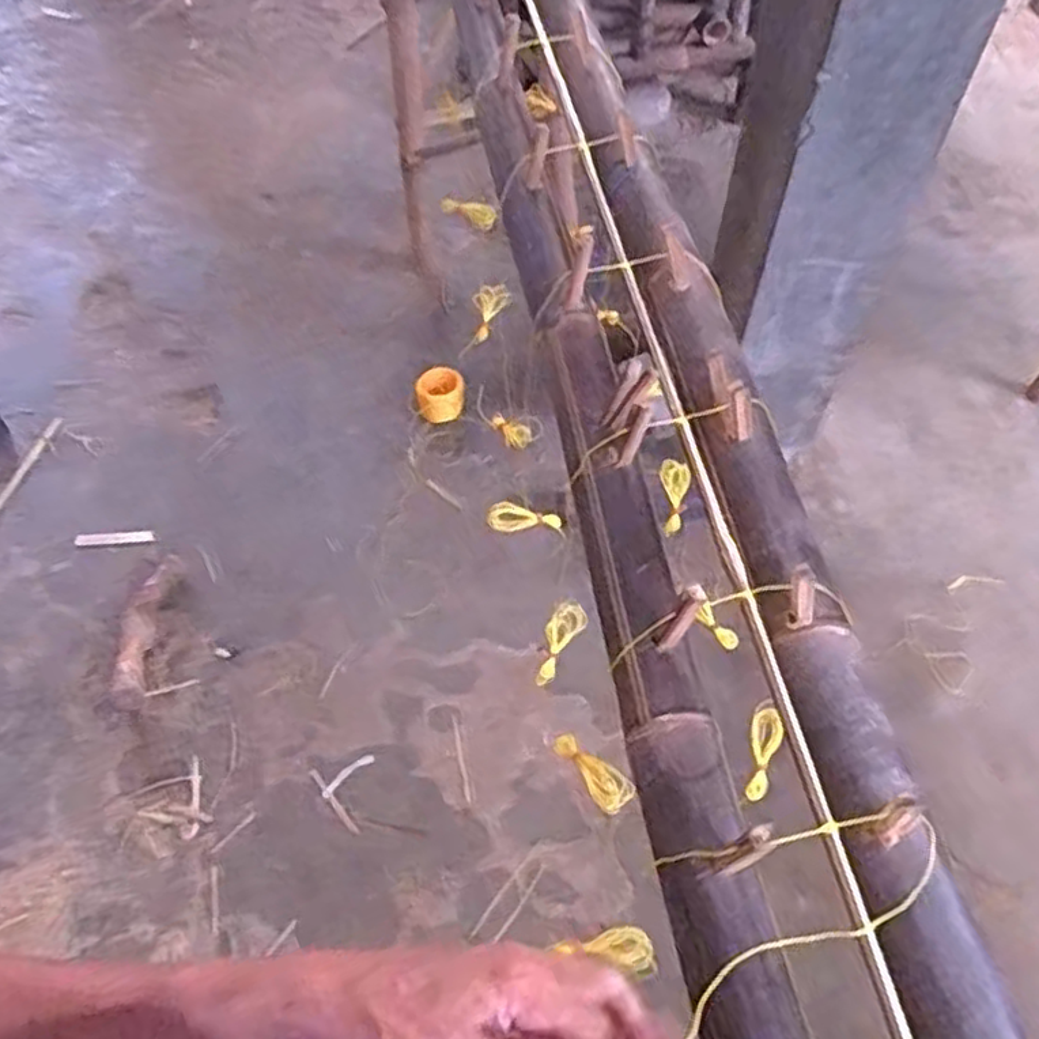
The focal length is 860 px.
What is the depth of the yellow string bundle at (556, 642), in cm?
94.9
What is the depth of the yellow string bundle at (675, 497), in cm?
107.1
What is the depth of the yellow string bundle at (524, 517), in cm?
105.0
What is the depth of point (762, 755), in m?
0.85
